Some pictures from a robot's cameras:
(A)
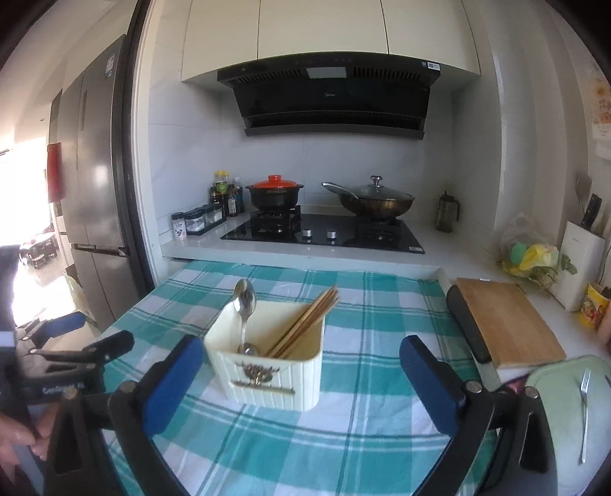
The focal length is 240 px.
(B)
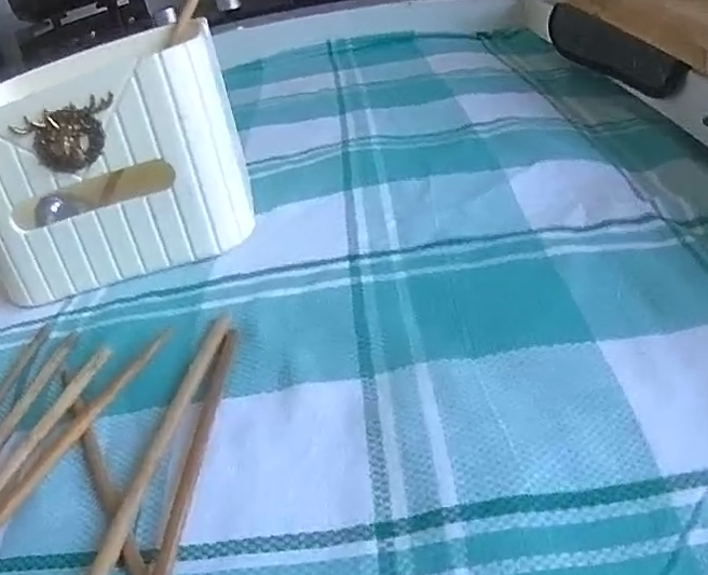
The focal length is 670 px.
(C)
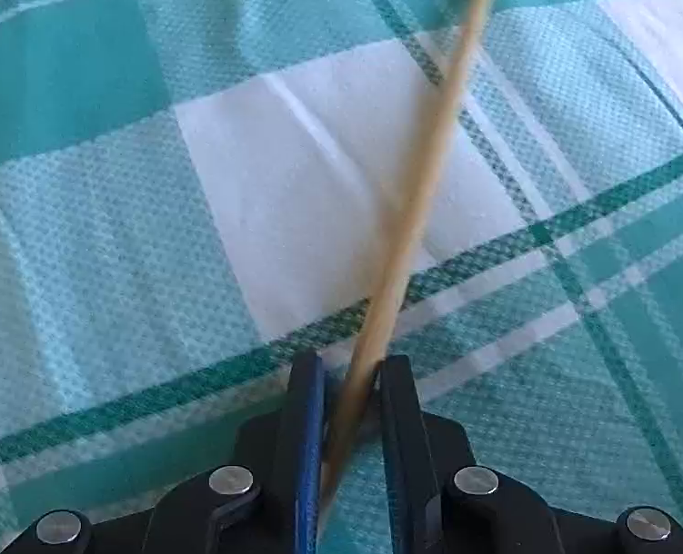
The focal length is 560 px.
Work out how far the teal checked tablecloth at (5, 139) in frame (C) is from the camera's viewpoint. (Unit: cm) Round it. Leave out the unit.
14
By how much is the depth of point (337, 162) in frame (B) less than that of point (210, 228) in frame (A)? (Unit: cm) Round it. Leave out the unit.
56
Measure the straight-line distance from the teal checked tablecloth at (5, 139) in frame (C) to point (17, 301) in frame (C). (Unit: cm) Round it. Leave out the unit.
5
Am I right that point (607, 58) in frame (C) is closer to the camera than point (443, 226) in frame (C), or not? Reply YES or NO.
NO.
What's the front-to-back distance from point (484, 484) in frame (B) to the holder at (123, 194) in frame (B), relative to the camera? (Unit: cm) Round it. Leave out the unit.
14
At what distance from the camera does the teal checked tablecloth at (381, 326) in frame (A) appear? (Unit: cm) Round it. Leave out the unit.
49
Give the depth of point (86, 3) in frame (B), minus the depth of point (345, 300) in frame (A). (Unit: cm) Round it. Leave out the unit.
36
